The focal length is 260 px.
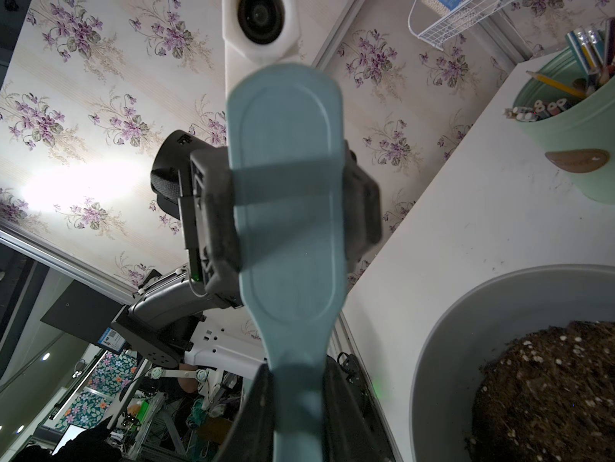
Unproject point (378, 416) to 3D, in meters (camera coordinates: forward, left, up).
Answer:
(0.446, -0.118, -0.291)

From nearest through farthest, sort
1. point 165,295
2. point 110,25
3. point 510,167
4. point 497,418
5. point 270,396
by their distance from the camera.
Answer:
point 270,396 → point 497,418 → point 165,295 → point 510,167 → point 110,25

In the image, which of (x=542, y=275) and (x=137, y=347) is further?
(x=137, y=347)

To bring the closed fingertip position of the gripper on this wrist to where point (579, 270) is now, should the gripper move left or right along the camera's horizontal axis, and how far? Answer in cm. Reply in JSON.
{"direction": "right", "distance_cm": 20.8}

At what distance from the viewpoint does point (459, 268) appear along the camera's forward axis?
17.93 inches

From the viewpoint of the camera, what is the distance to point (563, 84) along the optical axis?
0.30m

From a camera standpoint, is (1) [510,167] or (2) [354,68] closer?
(1) [510,167]

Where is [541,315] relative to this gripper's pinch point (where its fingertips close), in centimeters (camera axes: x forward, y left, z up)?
(14.5, -21.0, -1.8)

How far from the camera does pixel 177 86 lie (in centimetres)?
60.4

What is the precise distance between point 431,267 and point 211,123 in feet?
1.93

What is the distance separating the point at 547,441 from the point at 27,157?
1.04 meters

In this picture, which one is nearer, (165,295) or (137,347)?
(165,295)

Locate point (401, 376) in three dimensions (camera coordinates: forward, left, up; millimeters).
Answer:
(448, -157, -229)

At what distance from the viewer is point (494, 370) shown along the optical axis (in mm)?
268

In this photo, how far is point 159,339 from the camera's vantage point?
35.8cm

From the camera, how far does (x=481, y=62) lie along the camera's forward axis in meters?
0.66

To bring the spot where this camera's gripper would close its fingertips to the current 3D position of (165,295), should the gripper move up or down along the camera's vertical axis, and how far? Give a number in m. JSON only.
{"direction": "down", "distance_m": 0.024}

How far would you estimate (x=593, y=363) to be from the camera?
21.5 centimetres

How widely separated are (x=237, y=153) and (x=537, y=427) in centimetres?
32.0

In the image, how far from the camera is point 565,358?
0.23 meters

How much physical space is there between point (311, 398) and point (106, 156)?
2.596ft

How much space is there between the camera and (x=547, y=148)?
313 millimetres

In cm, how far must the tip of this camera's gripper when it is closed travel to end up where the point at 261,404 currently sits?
2.5

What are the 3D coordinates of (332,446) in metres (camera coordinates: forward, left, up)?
(0.065, -0.006, -0.050)

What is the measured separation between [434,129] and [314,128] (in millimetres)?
746

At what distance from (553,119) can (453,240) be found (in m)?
0.25

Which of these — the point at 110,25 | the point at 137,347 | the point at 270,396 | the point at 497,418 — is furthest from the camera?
the point at 110,25
